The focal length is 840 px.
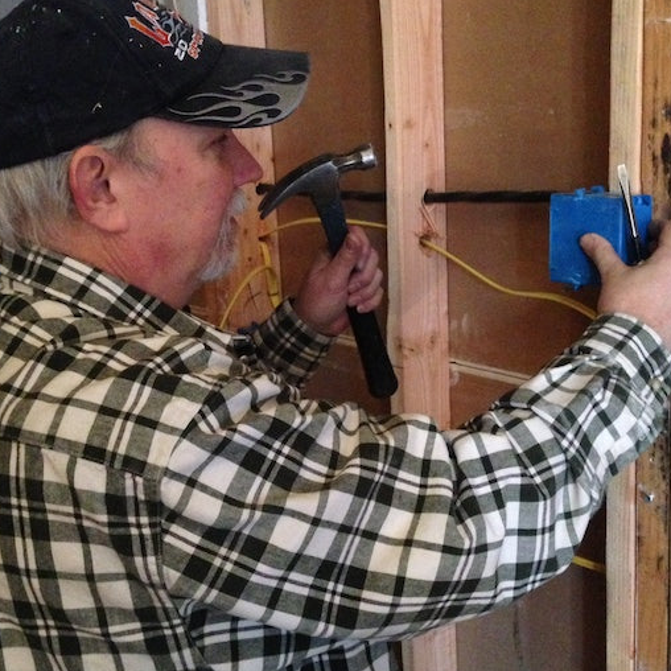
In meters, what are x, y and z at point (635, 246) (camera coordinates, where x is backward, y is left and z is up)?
(-0.86, -0.31, 0.09)

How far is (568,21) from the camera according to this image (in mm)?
976

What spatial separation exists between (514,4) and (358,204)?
1.33 ft

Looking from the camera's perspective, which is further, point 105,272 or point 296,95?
point 296,95

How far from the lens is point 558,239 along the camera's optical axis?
91 cm

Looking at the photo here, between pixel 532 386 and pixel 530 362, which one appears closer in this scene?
pixel 532 386

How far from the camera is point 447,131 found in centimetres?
116

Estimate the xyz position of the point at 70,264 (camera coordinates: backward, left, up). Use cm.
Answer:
(-82, 26, 7)

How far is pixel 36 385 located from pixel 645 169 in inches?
25.8

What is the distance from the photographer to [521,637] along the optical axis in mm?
1211

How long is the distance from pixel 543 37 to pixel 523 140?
125mm

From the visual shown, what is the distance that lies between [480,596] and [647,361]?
10.6 inches

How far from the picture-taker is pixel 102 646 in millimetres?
740

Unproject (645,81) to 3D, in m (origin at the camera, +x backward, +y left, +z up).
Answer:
(-0.88, -0.32, 0.27)

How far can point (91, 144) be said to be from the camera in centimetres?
83

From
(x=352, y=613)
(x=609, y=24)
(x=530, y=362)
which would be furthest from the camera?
(x=530, y=362)

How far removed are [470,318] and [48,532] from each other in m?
0.67

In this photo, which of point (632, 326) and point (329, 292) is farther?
point (329, 292)

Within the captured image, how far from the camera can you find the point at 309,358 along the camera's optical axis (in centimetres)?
127

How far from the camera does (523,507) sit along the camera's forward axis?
0.73 metres

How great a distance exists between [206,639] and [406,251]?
623 millimetres

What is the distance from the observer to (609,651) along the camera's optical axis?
1.02 meters

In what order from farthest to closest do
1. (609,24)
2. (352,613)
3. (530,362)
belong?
(530,362), (609,24), (352,613)
